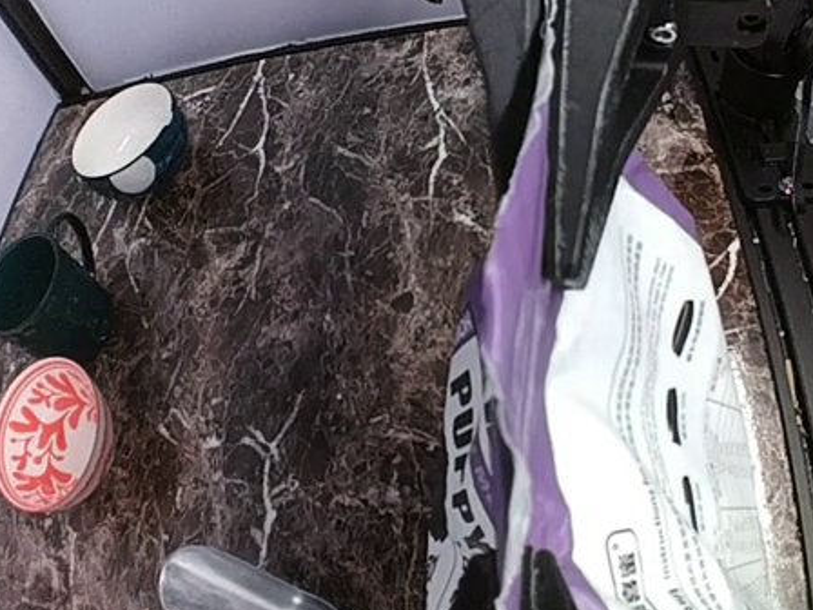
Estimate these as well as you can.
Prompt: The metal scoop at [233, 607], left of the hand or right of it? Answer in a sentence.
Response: To line up with the metal scoop at [233, 607], the gripper must shift left.

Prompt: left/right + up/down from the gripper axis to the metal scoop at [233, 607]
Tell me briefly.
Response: Move 151 millimeters left and 212 millimeters down.

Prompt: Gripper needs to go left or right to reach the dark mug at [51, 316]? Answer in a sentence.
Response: The dark mug at [51, 316] is positioned to the gripper's left.

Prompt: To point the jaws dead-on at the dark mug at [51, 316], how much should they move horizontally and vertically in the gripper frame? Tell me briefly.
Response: Go 332 millimeters left and 112 millimeters down.

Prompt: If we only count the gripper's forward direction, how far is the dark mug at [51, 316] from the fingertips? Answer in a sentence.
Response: The axial distance from the jaws to the dark mug at [51, 316] is 257 millimeters.

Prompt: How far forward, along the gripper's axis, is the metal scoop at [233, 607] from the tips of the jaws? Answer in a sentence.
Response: Measured along the approach axis, the fingertips are short of the metal scoop at [233, 607] by 116 millimeters.

